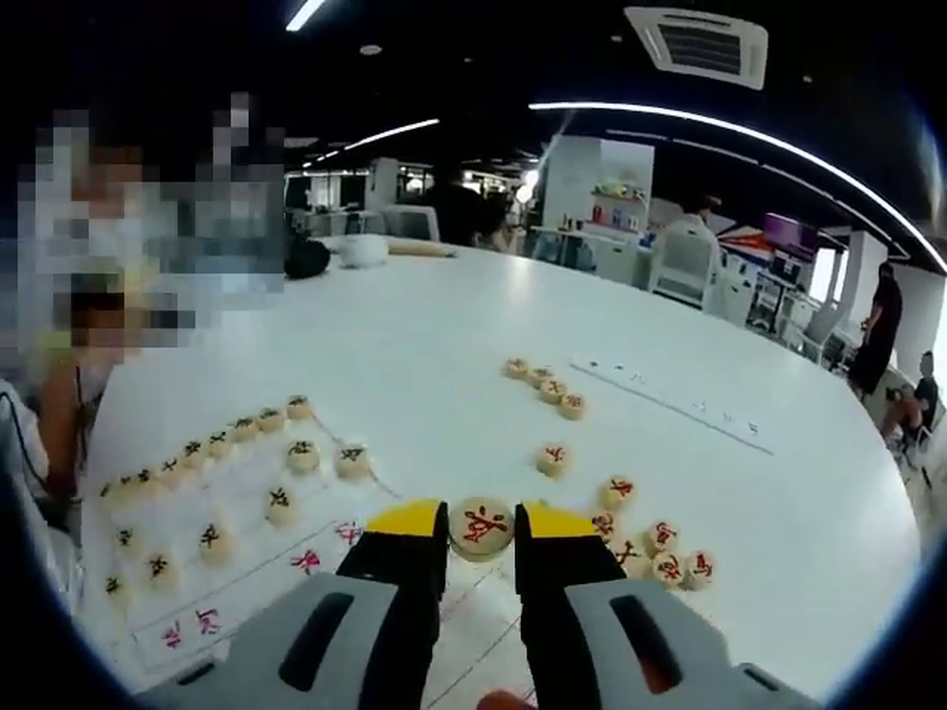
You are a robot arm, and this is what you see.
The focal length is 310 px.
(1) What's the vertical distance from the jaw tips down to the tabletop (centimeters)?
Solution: 7.1
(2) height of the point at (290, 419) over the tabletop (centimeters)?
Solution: 0.0
